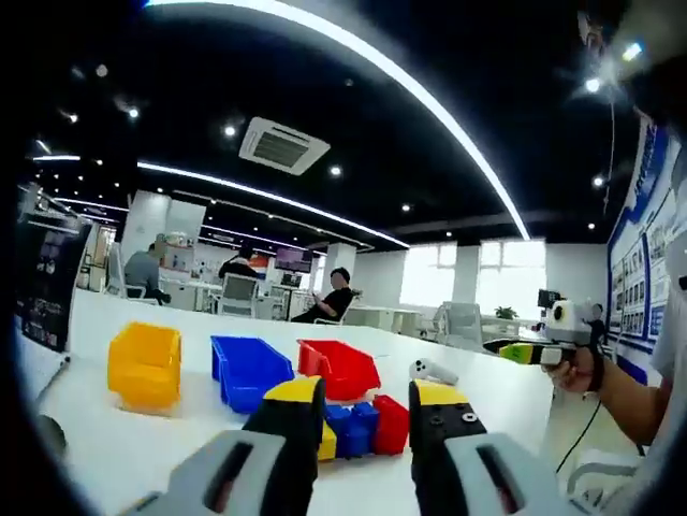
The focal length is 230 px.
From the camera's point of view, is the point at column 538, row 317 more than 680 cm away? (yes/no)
no
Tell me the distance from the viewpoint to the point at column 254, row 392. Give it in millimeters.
263 mm
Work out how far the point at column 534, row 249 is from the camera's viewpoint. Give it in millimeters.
3717 mm
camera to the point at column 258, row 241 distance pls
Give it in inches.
208 in
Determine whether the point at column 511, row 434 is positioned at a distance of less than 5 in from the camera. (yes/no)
no
